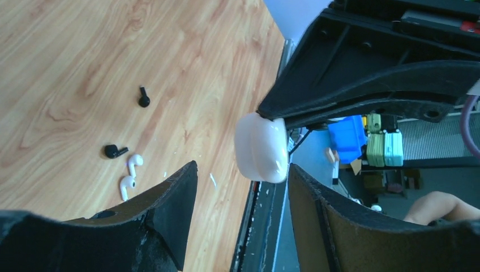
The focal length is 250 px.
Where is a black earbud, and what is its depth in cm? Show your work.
Pixel: (112, 152)
Edge pixels: (104, 151), (127, 151)
Size in pixels = 127 - 104 = 23 px
Physical size: about 2.7 cm
Distance from the camera = focal length * physical size / size in pixels = 250 * 2.7 / 23 = 29.3 cm
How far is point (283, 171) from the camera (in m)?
0.159
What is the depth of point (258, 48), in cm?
64.6
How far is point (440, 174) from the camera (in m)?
4.050
